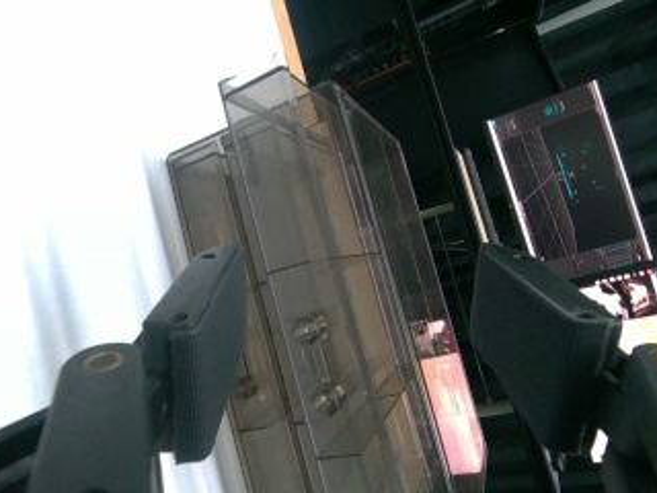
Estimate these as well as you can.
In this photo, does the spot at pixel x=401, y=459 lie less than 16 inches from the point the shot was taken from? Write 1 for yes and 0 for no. 1
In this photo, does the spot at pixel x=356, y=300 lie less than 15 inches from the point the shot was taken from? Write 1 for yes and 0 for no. 1
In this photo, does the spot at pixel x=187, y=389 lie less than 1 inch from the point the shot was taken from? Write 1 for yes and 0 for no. 0
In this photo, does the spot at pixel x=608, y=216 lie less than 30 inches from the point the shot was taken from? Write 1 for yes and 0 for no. 0
